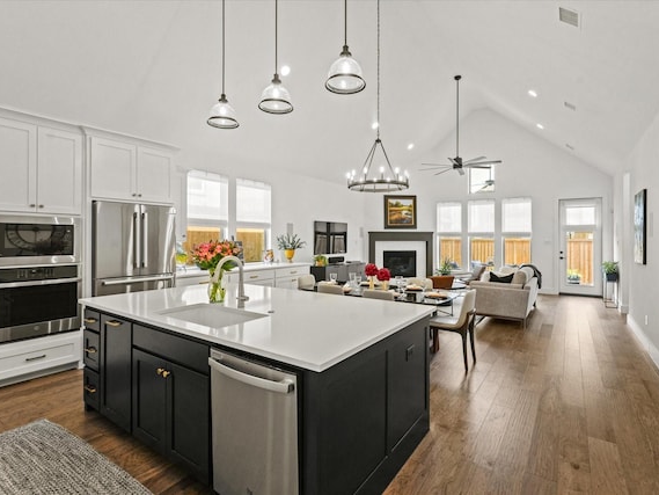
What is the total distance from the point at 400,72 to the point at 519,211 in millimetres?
5089

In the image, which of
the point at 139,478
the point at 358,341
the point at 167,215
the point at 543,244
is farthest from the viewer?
the point at 543,244

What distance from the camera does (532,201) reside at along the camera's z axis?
8.86 metres

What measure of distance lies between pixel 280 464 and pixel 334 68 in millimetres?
2178

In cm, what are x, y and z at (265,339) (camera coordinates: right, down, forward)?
(-30, 43, 169)

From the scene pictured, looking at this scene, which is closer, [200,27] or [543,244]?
[200,27]

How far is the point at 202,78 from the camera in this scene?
14.6ft

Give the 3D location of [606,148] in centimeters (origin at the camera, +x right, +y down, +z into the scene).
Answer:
(466, -166, 586)

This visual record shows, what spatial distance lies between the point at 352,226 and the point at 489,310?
4.80m

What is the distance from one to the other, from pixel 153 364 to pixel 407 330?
1514mm

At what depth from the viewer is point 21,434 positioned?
100 inches

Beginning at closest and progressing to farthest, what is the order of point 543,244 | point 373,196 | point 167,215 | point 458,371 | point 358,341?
point 358,341, point 458,371, point 167,215, point 543,244, point 373,196

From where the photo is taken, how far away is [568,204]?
28.2ft

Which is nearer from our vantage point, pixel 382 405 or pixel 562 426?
pixel 382 405

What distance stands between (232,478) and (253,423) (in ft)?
1.17

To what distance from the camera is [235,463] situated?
5.49 ft

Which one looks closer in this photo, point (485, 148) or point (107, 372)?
point (107, 372)

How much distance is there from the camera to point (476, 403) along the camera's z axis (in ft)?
9.57

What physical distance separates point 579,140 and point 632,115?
8.68ft

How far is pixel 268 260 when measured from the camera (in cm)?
682

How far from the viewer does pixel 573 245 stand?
856cm

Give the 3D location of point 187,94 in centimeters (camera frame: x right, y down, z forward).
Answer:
(-179, -192, 452)

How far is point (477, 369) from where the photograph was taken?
12.1 feet
